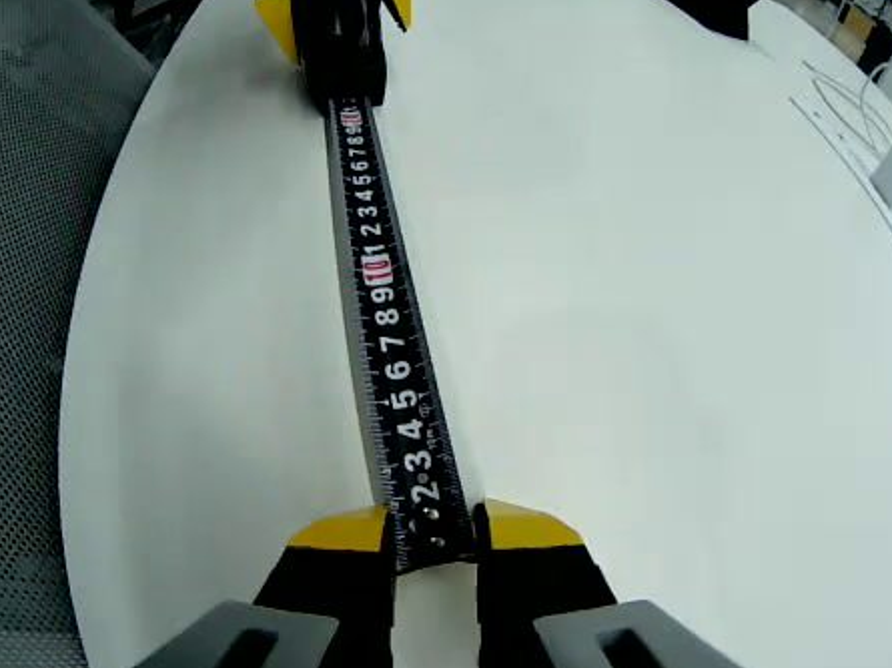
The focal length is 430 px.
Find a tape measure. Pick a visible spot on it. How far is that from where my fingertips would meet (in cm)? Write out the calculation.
Where the fingertips would meet: pixel (435, 502), depth ~ 12.5 cm
Tape measure: pixel (395, 388), depth ~ 13.8 cm
Forward = object depth - fingertip depth = 13.8 - 12.5 = 1.3 cm
Right of the fingertips ~ -1.3 cm
Down from the fingertips ~ -3.5 cm
Straight-line distance = sqrt(forward**2 + right**2 + down**2) = sqrt(1.3**2 + (-1.3)**2 + (-3.5)**2) = 4.0 cm
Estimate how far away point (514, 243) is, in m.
0.173
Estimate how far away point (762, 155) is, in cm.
21.1
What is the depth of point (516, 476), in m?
0.129
